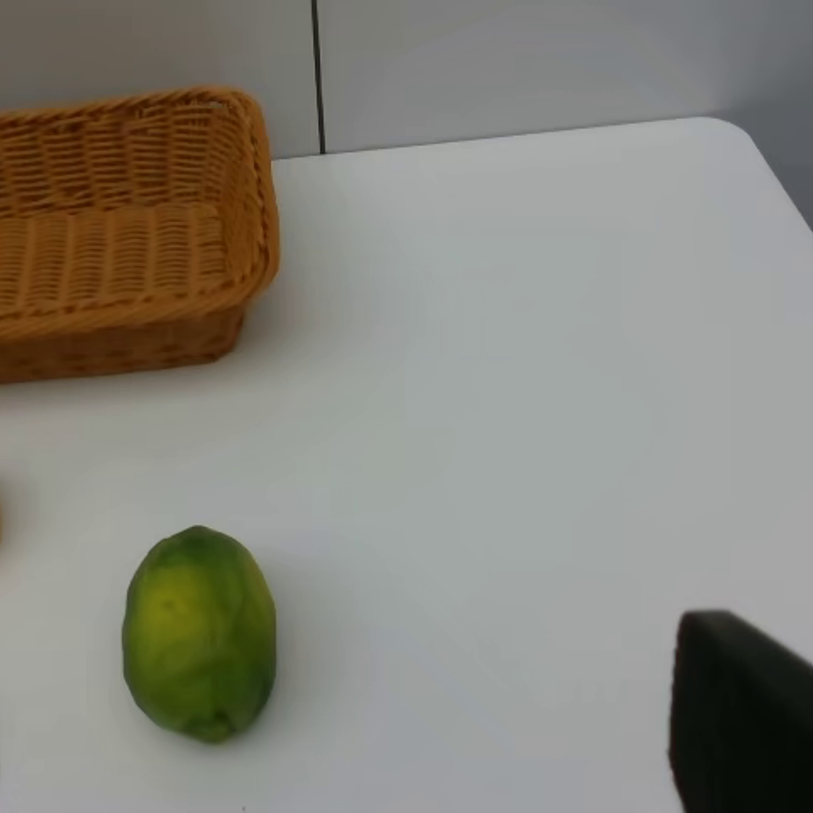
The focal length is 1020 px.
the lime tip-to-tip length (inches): 3.2
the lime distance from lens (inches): 14.5
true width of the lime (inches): 2.3
